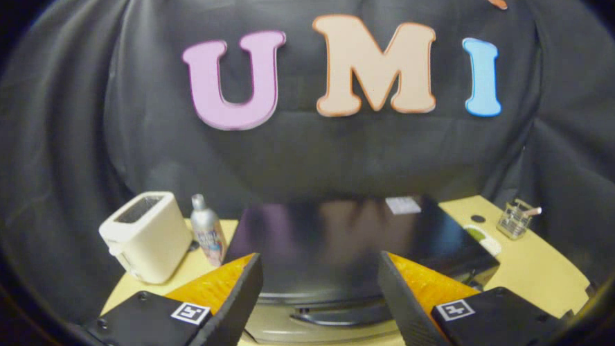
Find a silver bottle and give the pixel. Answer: (208, 229)
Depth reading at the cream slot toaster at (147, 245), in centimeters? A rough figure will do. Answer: The cream slot toaster at (147, 245) sits about 33 cm away.
